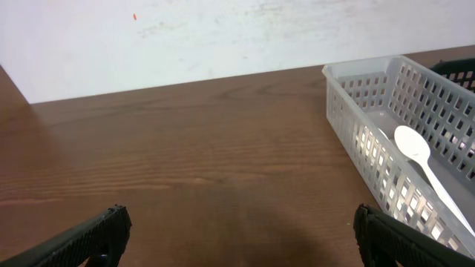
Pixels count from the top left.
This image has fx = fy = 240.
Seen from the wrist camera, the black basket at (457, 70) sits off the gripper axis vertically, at 0.004 m up.
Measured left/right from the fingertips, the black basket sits 0.311 m right.
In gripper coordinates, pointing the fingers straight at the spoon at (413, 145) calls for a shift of 0.230 m right and 0.081 m down.
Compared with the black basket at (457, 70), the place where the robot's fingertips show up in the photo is lower.
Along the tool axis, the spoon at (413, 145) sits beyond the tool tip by 0.207 m.
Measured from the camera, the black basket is 0.340 m away.
